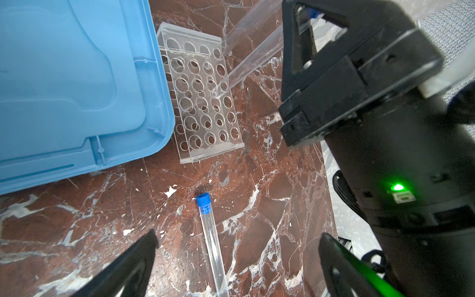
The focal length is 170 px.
Quick one, camera's view: which side of the blue lid at (86, 110) is closer to the gripper, left or right?
Right.
Which way, right or left in the camera's view, would the blue lid at (86, 110) move if kicked on the side turned toward the blue-capped test tube at (203, 199)?
Left.
